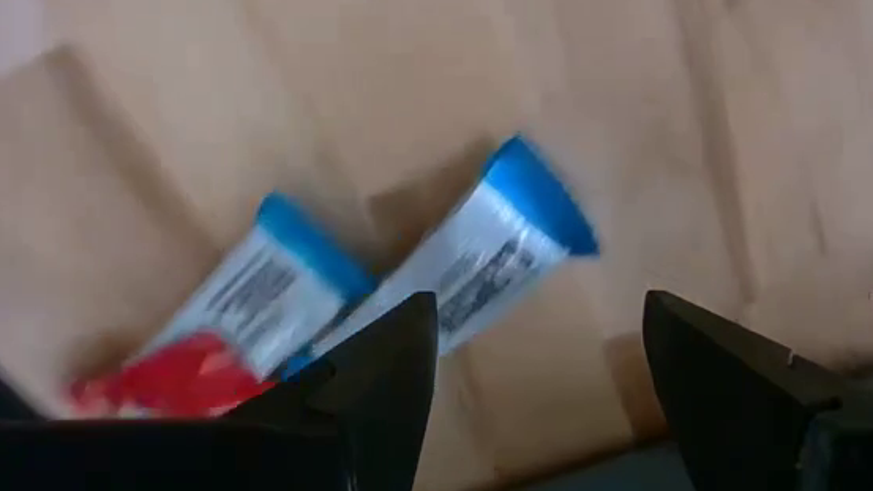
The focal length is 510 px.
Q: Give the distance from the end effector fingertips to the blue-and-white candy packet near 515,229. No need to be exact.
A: The fingertips are 0.02 m from the blue-and-white candy packet near 515,229.
